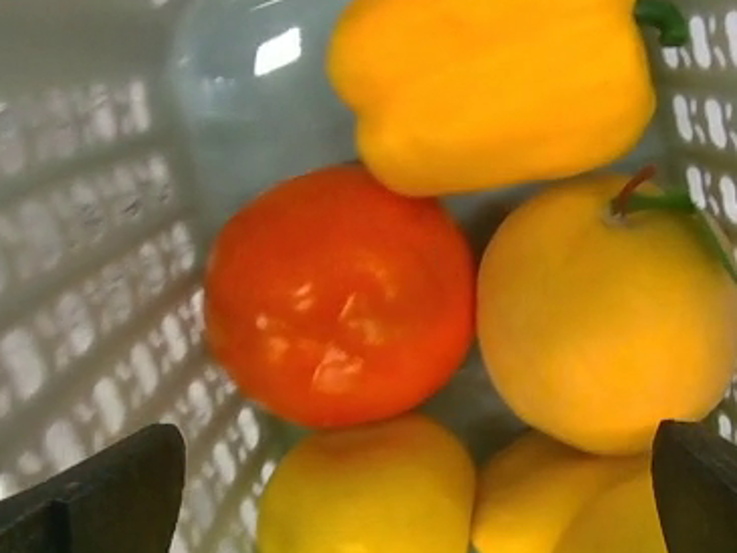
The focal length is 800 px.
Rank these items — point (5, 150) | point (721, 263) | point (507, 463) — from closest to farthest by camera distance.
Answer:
point (5, 150) < point (721, 263) < point (507, 463)

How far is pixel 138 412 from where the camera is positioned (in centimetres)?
21.8

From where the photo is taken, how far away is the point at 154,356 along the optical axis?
231mm

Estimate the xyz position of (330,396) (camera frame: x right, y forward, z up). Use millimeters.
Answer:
(-11, 237, -36)

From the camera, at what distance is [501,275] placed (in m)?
0.226

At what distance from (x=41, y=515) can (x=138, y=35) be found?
17.1 cm

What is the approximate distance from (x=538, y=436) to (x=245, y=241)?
11.3 centimetres

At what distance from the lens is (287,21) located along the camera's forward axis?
0.845 feet

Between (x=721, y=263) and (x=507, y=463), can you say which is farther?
(x=507, y=463)

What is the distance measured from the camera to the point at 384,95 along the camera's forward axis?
0.698 ft

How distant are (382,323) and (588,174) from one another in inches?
2.93

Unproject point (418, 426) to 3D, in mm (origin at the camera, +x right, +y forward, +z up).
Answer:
(16, 250, -48)

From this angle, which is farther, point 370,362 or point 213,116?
point 213,116

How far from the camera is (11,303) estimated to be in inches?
6.88

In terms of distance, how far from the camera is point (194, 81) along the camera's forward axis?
10.42 inches

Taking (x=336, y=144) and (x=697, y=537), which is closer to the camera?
(x=697, y=537)

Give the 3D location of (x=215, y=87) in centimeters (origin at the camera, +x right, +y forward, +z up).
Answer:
(-4.8, 26.4, 5.9)

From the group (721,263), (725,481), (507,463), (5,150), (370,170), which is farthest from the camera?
(507,463)

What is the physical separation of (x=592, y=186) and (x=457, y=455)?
0.308 ft

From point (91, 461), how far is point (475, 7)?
0.449ft

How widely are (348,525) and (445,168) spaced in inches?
4.15

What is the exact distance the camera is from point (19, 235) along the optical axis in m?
0.181

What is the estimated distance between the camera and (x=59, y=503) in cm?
10.6
